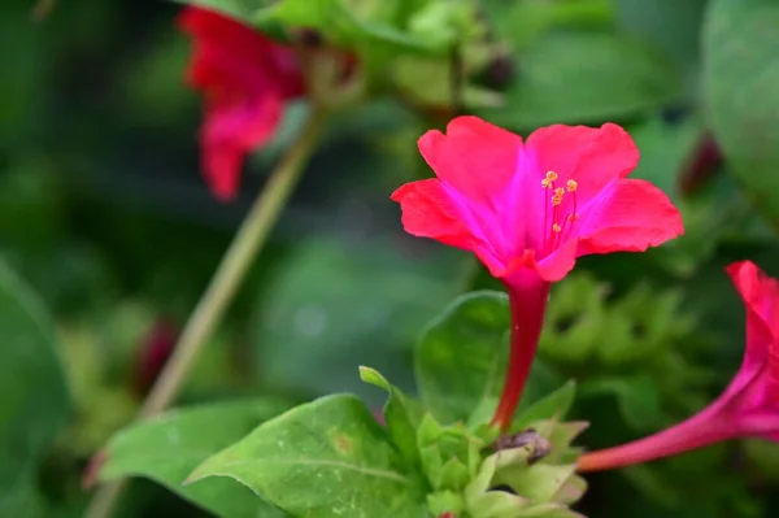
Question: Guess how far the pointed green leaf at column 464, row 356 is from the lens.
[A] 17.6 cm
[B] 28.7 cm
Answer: A

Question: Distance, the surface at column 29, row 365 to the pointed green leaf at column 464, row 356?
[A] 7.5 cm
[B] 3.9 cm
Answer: A

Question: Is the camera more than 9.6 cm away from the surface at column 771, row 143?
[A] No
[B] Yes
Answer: B

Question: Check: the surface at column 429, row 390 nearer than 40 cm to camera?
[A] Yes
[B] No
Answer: A

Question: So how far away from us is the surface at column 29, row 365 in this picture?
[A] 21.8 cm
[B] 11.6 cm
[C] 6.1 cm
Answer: A

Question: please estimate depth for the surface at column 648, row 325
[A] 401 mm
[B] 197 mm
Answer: B

